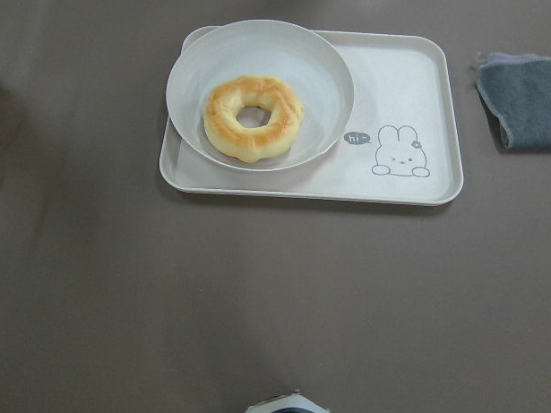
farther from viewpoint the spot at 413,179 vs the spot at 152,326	The spot at 413,179.
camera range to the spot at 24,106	461 millimeters.
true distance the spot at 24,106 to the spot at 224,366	358 millimeters.
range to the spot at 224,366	351 millimeters.
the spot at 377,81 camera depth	482 millimeters.
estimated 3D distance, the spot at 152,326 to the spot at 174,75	261 millimeters.
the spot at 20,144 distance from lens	440 millimeters.
